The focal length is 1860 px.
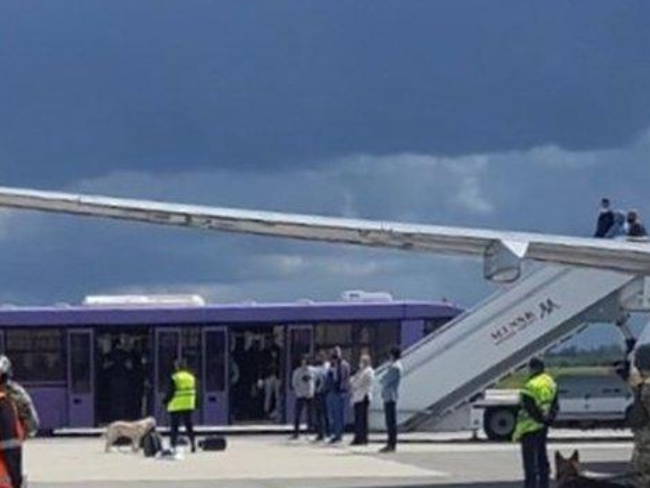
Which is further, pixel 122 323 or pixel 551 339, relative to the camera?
pixel 122 323

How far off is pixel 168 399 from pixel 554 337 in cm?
710

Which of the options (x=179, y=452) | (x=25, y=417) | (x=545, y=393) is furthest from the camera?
(x=179, y=452)

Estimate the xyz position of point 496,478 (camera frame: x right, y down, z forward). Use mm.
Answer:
(2245, 3071, 24361)

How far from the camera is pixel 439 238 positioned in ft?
66.6

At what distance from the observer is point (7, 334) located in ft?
130

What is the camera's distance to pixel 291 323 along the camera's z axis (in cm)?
3993

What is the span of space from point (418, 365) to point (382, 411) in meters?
1.20

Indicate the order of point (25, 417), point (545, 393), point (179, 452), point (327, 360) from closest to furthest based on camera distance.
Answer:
point (25, 417) → point (545, 393) → point (179, 452) → point (327, 360)

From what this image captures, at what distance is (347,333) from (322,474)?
1477 cm

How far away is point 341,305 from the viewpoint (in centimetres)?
4015

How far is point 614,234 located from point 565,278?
213 centimetres

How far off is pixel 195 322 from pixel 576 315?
9856mm

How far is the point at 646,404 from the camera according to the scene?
1563 centimetres

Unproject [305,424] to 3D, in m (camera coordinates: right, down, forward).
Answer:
(-0.43, 3.93, 40.47)

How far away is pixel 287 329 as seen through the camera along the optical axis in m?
40.0

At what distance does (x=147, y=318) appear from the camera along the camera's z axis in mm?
39931

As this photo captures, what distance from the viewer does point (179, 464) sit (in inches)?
1106

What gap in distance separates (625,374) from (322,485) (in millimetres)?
7654

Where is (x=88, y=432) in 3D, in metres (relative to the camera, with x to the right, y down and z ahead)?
(-5.29, 4.23, 41.35)

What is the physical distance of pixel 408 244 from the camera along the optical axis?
20794 mm

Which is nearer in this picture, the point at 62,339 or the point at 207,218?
the point at 207,218

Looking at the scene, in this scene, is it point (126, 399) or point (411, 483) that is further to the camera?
point (126, 399)
